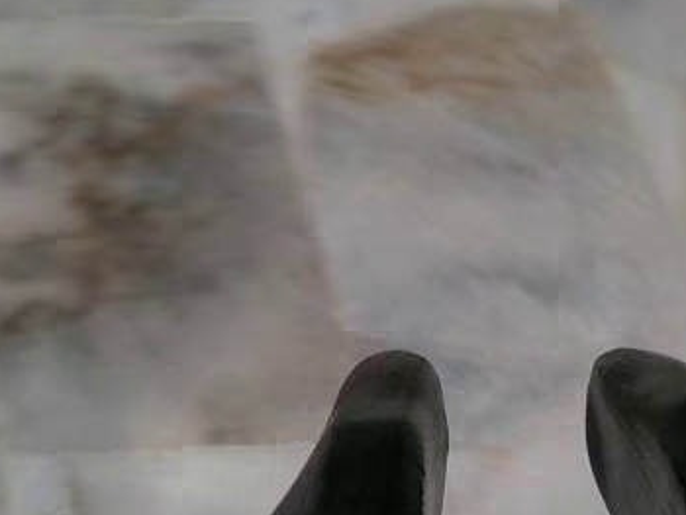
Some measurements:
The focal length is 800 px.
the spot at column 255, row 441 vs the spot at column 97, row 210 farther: The spot at column 97, row 210
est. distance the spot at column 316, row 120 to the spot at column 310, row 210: 4.0 in
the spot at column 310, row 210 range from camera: 32.0 in
